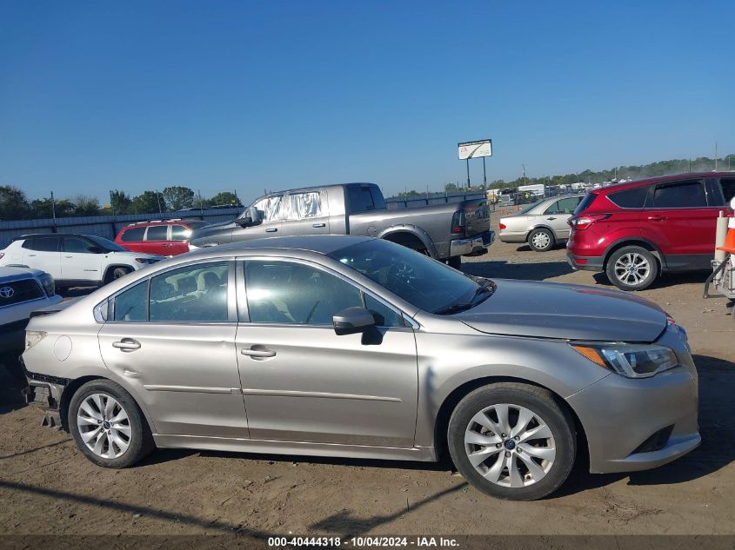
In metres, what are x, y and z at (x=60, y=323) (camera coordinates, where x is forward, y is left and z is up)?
(4.88, 2.45, -0.39)

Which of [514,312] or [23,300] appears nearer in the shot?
[514,312]

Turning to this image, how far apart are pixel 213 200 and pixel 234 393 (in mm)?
48805

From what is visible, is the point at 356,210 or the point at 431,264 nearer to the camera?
the point at 431,264

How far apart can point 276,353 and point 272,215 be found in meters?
8.15

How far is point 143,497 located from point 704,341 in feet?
18.8

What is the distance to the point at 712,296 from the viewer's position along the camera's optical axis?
8023 mm

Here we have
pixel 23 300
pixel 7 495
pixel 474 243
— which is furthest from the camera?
pixel 474 243

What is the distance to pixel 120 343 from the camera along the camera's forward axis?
14.9 feet

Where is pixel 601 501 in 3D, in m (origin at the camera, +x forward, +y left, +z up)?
(3.56, -1.36, -1.32)

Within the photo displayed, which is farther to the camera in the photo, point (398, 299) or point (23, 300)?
point (23, 300)

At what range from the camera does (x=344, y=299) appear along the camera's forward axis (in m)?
4.13

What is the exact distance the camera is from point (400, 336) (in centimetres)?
383

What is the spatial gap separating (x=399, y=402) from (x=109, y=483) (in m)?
2.29

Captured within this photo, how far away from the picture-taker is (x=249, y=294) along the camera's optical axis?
4.37 meters

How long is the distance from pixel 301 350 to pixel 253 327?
0.42 meters

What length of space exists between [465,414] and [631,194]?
7.42 m

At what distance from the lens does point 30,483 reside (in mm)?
4559

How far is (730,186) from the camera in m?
9.37

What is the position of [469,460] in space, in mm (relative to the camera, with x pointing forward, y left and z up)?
(3689, -613, -1116)

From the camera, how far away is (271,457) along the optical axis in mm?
4652

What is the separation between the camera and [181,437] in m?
4.45

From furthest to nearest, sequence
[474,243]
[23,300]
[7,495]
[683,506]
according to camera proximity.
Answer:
[474,243] > [23,300] > [7,495] > [683,506]
